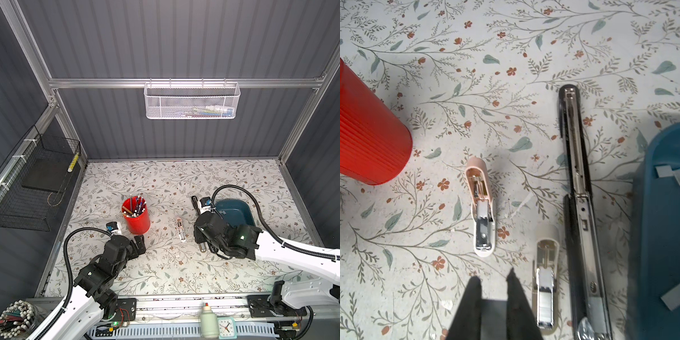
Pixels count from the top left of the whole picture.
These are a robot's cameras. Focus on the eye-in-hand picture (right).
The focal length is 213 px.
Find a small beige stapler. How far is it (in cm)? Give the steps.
Pixel: (546, 285)
Edges: (532, 279), (557, 279)
Span in the image = 557 - 532 = 25 px
True span ≈ 2.5 cm
Depth = focal length * true span / span in the image = 213 * 2.5 / 25 = 21.3 cm
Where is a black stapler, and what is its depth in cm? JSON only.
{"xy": [580, 213], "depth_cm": 23.1}
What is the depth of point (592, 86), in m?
0.311
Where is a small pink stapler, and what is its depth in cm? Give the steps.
Pixel: (481, 213)
Edges: (475, 157), (487, 256)
Span in the image = sqrt((487 - 475)^2 + (256 - 157)^2) = 100 px
True span ≈ 11.3 cm
Depth = focal length * true span / span in the image = 213 * 11.3 / 100 = 24.1 cm
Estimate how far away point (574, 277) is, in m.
0.225
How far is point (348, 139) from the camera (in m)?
0.237
